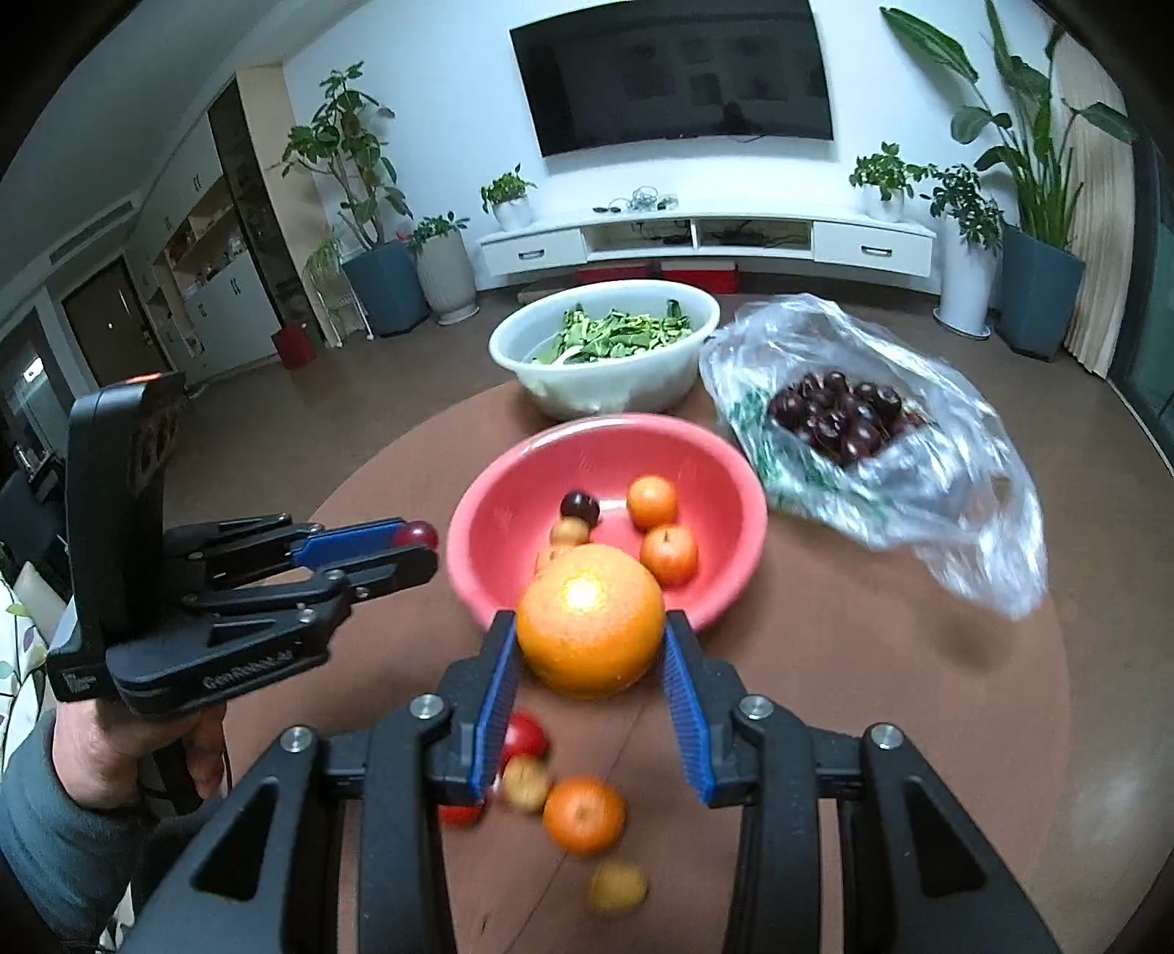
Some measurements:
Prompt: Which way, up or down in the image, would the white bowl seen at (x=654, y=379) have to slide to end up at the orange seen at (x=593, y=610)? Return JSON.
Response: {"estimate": "down"}

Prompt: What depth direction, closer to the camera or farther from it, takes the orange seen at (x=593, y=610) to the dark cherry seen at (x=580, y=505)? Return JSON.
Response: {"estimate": "farther"}

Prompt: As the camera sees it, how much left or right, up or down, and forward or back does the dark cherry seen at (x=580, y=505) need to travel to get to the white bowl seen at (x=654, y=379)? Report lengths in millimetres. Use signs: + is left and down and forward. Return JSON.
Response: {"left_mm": -63, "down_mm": -110, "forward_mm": 57}

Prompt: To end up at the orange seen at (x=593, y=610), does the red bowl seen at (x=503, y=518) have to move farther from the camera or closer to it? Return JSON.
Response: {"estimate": "closer"}

